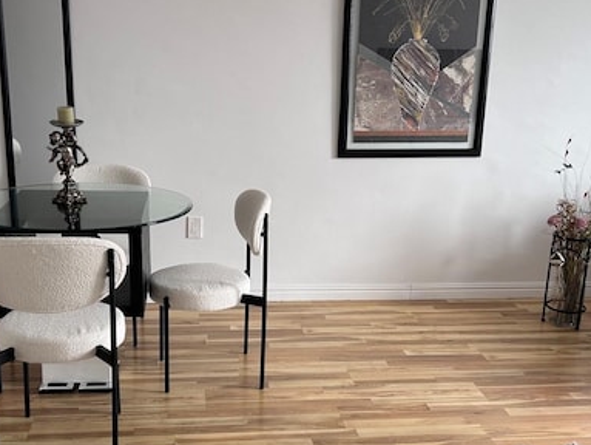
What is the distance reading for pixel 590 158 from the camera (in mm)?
4435

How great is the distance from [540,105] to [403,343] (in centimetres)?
161

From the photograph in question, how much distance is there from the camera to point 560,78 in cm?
431

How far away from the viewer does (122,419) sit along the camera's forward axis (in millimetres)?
2907

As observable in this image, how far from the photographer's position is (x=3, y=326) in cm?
253

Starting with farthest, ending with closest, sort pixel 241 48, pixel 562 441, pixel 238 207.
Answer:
1. pixel 241 48
2. pixel 238 207
3. pixel 562 441

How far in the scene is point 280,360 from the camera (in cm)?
352

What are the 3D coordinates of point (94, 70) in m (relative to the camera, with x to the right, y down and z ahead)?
(-1.05, -0.79, 3.94)

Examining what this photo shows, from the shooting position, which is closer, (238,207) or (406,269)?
(238,207)

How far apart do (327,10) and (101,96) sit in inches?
50.5

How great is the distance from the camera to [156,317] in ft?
13.3

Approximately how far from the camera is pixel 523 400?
3201 millimetres

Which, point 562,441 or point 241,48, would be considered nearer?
point 562,441

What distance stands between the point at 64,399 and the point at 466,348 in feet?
6.41

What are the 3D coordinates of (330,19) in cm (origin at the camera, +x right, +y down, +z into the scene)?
(19, -108, 407)

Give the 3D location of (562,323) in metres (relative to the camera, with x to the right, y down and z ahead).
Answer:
(1.45, 0.55, 4.12)

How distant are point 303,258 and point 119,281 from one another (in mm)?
2043

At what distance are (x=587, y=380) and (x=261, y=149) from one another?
2028 millimetres

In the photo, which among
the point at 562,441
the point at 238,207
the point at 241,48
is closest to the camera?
the point at 562,441

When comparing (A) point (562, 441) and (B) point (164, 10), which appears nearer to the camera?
(A) point (562, 441)

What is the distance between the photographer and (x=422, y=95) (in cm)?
420

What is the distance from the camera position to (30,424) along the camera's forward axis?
111 inches

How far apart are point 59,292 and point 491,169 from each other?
9.23ft
